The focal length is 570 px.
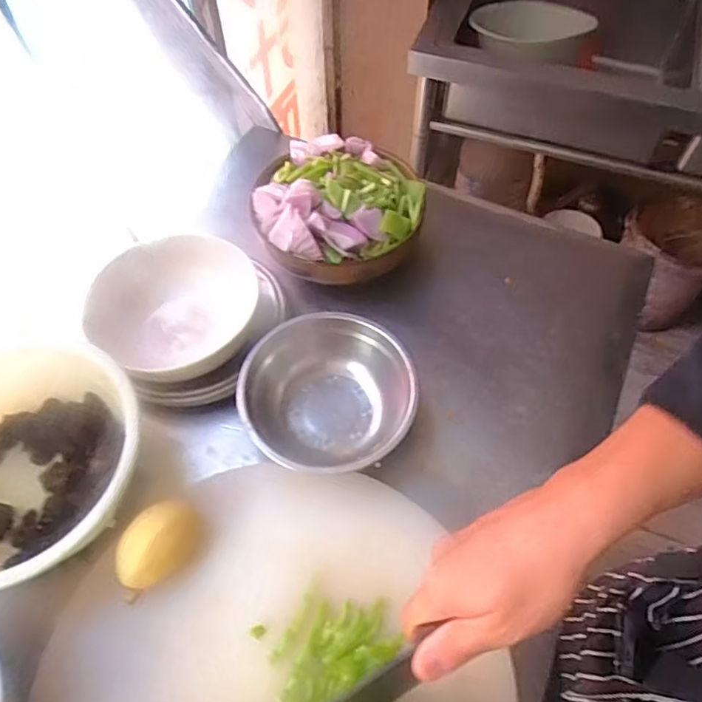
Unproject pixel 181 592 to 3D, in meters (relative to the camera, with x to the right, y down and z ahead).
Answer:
(-0.143, 0.204, 0.484)

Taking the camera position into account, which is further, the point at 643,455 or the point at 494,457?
the point at 494,457

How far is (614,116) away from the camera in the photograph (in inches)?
44.90

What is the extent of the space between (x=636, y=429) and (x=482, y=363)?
0.895ft

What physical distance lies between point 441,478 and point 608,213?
1.597m

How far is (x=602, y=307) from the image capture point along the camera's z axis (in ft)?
2.178

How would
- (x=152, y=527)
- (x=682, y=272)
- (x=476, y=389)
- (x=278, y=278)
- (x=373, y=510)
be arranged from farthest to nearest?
1. (x=682, y=272)
2. (x=278, y=278)
3. (x=476, y=389)
4. (x=373, y=510)
5. (x=152, y=527)

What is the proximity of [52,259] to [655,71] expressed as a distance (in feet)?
5.083

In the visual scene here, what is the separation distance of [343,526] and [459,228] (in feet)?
1.309

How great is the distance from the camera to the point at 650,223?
168.0 cm

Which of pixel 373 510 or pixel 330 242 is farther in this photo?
pixel 330 242

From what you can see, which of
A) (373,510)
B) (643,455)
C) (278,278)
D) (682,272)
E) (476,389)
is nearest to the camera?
(643,455)

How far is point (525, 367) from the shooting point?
61.9 cm

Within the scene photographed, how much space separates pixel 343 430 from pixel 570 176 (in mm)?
1382

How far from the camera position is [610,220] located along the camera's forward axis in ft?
6.128

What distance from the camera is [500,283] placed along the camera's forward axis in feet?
2.270

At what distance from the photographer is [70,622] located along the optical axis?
0.480 m

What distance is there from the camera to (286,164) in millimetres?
678

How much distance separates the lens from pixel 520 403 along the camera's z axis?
0.592 m

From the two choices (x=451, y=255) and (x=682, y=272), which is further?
(x=682, y=272)

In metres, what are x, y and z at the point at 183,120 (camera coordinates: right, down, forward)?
(-0.247, -0.341, 0.848)

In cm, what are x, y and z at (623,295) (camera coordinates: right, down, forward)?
(32.5, -6.5, 66.9)

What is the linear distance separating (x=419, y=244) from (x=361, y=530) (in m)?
0.351
